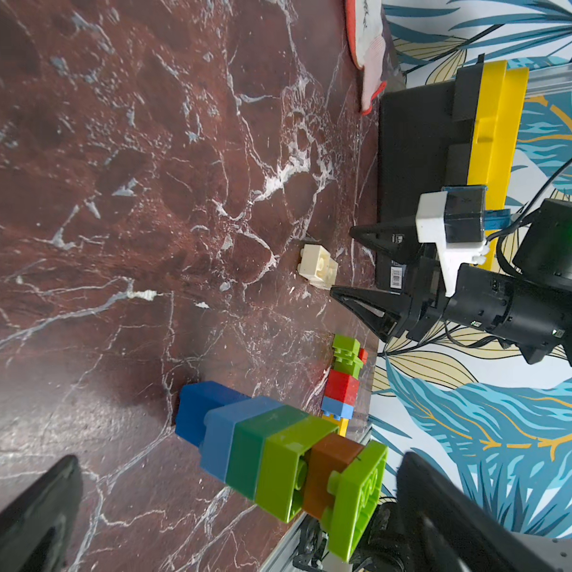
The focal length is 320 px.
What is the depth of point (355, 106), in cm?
43.4
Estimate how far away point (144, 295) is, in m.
0.191
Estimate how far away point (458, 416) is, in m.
0.703
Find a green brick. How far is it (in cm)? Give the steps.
Location: (254, 430)
Opposite edges: (230, 486), (281, 406)
Apparent span = √((281 - 230)² + (486 - 406)²) = 95 px
Actual span ≈ 5.2 cm
Depth = focal length × actual span / apparent span = 320 × 5.2 / 95 = 17.5 cm
